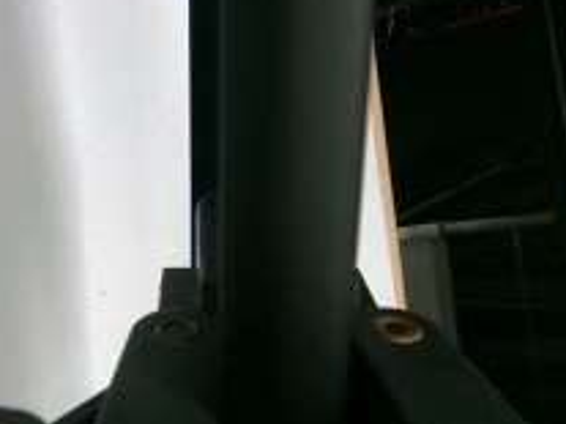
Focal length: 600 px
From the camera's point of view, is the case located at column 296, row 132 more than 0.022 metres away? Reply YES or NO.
YES
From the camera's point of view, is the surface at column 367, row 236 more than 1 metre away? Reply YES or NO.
NO
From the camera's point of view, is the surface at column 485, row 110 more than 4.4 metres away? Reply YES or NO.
NO
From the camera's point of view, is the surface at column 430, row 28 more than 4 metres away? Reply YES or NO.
NO
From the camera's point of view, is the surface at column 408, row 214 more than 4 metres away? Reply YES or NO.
NO
